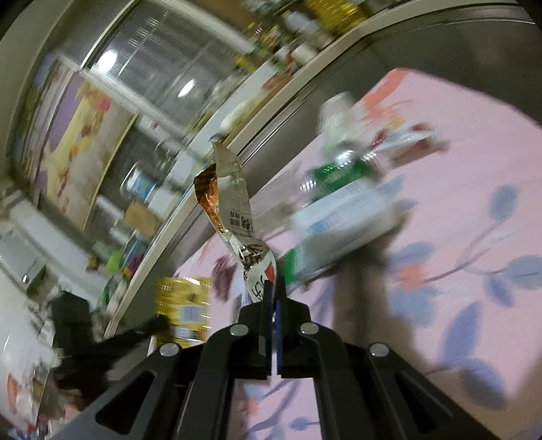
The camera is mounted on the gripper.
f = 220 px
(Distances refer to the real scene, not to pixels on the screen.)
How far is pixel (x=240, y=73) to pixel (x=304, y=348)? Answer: 1.370m
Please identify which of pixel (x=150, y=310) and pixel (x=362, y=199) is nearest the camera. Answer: pixel (x=362, y=199)
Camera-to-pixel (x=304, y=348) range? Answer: 0.074m
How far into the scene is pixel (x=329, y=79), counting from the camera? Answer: 0.644m
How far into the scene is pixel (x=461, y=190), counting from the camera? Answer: 0.153m
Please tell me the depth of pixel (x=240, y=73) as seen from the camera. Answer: 1.083m
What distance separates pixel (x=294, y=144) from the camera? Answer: 0.740m
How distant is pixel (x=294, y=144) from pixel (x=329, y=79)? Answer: 0.278m
